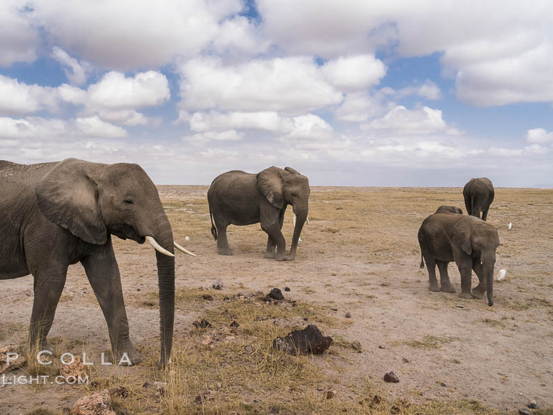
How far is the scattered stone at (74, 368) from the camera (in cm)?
474.2
